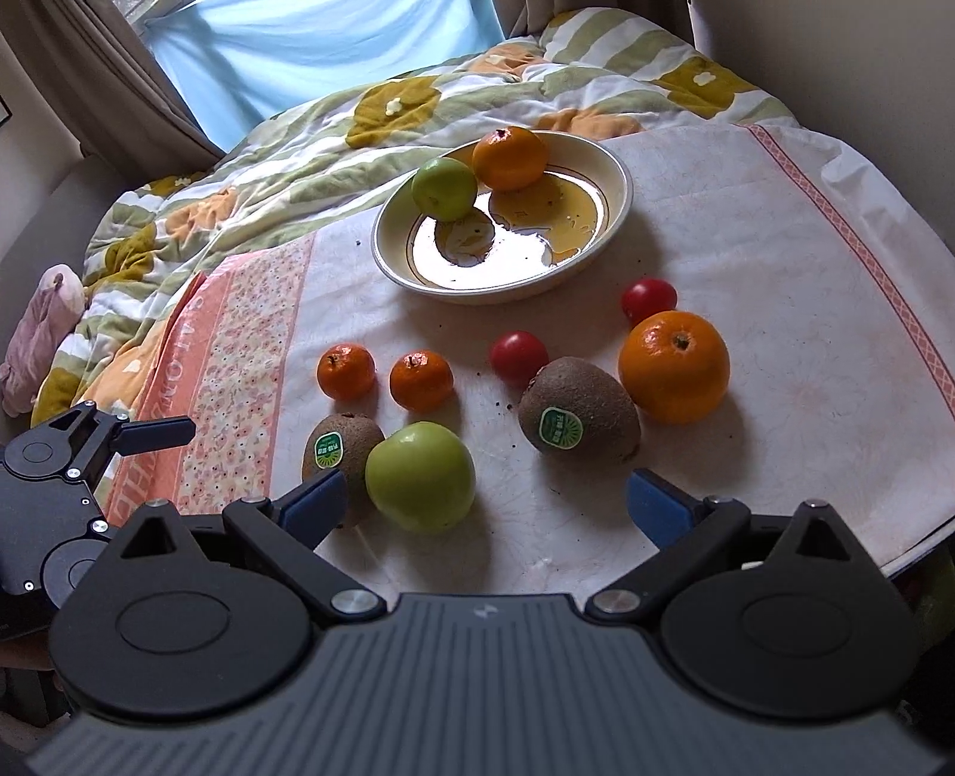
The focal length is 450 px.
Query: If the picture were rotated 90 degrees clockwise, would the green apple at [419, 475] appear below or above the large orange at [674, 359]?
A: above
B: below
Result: A: above
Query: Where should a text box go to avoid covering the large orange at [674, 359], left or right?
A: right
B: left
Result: B: left
